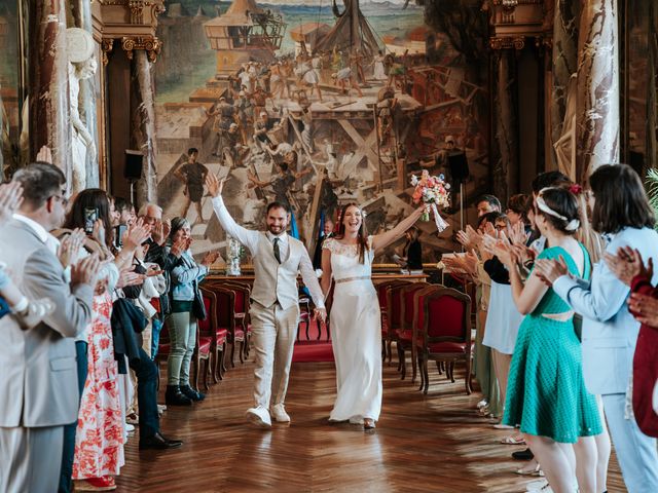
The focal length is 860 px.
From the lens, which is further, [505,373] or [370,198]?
[370,198]

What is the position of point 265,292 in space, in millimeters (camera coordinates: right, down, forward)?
(-557, 403, 7547)

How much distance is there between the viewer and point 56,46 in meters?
9.38

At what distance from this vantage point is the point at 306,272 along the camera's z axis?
775 centimetres

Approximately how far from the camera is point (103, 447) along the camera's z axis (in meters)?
5.38

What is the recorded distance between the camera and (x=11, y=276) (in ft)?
11.0

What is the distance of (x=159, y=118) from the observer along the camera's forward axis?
18.2 meters

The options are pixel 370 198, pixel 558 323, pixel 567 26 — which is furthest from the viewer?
pixel 370 198

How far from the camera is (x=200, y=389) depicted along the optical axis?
9664 millimetres

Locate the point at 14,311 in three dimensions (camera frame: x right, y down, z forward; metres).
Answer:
(-1.18, 0.24, 3.21)

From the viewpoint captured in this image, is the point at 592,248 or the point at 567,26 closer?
the point at 592,248

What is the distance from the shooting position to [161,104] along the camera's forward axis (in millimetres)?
18297

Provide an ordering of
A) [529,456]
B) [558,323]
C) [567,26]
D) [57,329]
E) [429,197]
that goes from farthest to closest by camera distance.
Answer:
[567,26], [429,197], [529,456], [558,323], [57,329]

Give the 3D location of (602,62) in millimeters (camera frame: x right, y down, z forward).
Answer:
(3164, -2131, 9891)

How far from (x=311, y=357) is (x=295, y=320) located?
187 inches

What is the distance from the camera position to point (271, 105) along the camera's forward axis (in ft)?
60.3

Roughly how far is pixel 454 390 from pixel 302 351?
3.68 metres

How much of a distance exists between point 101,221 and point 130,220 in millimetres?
1559

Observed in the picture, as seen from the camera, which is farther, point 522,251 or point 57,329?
point 522,251

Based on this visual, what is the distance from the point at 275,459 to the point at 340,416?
1.43 m

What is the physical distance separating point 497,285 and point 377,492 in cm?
218

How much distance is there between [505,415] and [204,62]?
15.2 metres

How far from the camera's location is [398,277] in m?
15.9
